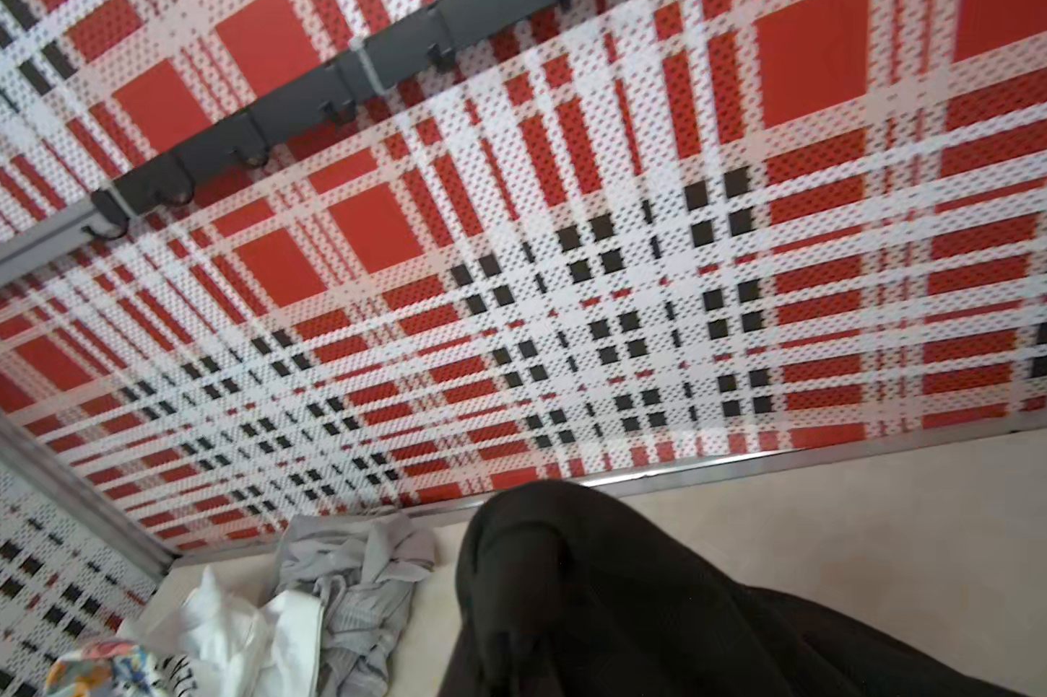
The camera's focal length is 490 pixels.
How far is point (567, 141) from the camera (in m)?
0.39
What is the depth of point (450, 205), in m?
0.43
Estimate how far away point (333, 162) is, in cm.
41.9
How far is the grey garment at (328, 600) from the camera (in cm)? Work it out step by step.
Physical size ≈ 14.1 cm
Edge pixels: (277, 581), (402, 627)
Size in the image = sqrt((402 - 277)^2 + (627 - 581)^2) = 133 px
Distance = focal length * physical size / size in the image = 490 * 14.1 / 133 = 51.9 cm
